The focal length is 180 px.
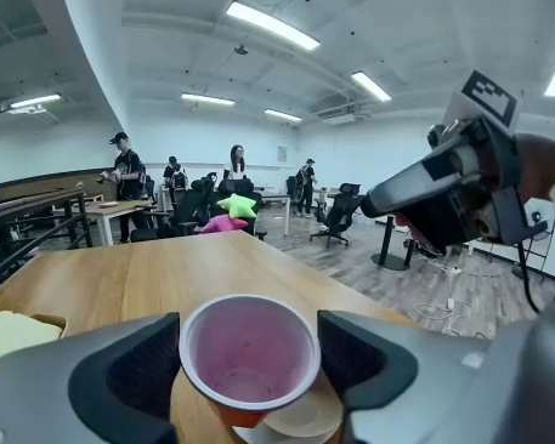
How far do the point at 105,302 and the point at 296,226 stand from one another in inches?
158.86

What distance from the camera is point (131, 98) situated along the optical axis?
3210 millimetres

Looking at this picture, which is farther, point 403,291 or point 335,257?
point 335,257

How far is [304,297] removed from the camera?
0.421 m

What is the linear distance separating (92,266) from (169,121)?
535.1cm

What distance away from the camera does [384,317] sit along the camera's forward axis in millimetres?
352

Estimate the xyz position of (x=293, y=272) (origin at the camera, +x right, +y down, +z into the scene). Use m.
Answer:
(0.050, 0.153, 0.548)

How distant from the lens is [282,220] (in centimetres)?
473.9

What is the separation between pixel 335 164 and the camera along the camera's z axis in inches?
220.23

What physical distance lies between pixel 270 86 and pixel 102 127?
14.873ft

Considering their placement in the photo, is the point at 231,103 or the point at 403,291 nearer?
the point at 403,291

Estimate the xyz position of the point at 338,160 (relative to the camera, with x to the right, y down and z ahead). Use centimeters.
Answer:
(191.1, -190.3, 552.0)

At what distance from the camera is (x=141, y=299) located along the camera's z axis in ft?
1.095

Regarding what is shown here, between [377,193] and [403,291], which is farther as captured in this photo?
[403,291]

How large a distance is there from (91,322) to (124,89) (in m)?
4.377

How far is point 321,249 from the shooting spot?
2890 mm

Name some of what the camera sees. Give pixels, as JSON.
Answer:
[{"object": "pink cup", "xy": [248, 351]}]

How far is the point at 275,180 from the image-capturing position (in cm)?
673.8
